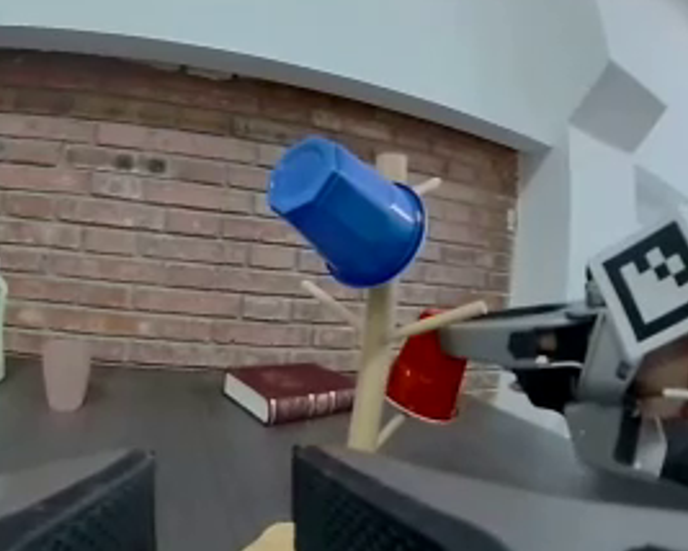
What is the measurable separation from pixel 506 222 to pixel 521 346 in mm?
1055

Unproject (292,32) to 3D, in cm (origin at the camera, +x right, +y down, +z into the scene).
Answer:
(-8.3, -51.2, 73.3)

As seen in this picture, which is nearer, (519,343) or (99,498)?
(99,498)

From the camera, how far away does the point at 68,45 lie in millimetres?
566

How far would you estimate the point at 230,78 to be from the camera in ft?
2.647

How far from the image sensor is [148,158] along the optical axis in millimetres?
730

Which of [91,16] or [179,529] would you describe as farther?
[91,16]

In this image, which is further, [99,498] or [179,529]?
[179,529]

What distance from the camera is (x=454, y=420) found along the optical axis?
735 millimetres

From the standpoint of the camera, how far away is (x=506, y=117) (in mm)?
1030

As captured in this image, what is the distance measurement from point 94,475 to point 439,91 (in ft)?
3.345

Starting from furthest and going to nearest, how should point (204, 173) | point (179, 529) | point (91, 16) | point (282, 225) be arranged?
point (282, 225), point (204, 173), point (91, 16), point (179, 529)

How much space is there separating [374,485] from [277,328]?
0.814m

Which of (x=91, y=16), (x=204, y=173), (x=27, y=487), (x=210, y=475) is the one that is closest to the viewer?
(x=27, y=487)

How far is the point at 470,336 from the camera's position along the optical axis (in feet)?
0.958

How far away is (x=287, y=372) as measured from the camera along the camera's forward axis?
742 millimetres

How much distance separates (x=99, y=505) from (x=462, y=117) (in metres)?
1.083

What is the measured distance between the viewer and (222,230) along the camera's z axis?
32.22 inches

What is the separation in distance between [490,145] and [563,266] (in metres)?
0.410

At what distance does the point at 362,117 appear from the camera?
0.973m

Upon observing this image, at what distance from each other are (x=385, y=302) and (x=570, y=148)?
1.100 m

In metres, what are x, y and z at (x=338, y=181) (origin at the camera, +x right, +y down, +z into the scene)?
(-0.001, -0.046, 0.190)

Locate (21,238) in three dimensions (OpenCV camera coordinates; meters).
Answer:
(-0.651, -0.074, 0.609)
